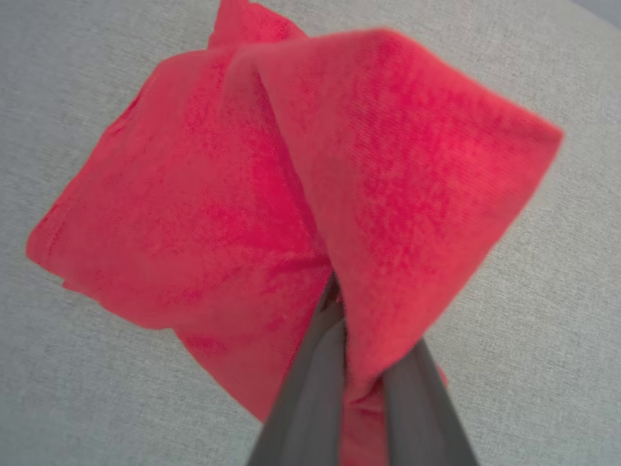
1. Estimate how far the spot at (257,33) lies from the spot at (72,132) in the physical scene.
12.0 cm
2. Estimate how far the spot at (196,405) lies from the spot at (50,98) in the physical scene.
19.6 cm
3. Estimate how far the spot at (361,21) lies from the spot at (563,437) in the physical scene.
31.2 cm
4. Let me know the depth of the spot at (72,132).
19.5 cm
